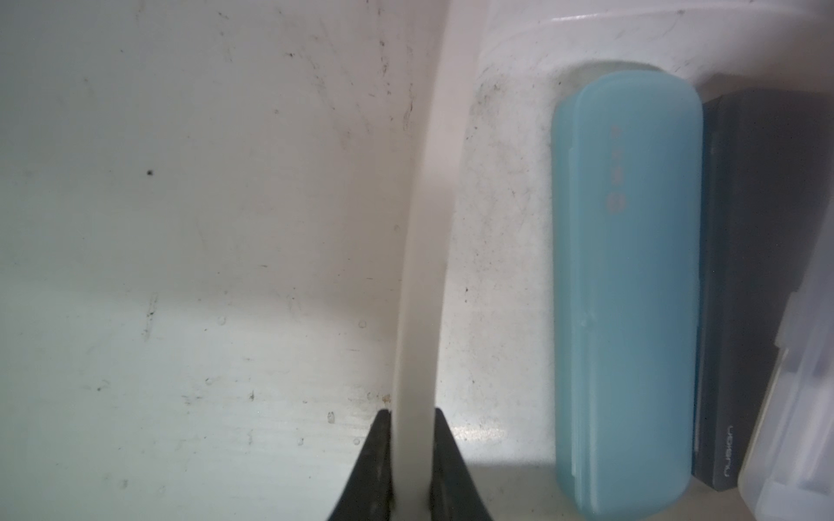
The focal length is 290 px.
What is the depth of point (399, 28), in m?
0.131
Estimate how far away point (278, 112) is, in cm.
12.5
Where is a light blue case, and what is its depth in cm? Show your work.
Location: (627, 127)
Edge pixels: (555, 295), (698, 295)
Size in pixels = 698 - 555 = 143 px
Real size ≈ 7.1 cm
Distance = focal length × real size / size in pixels = 290 × 7.1 / 143 = 14.4 cm
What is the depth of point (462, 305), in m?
0.146
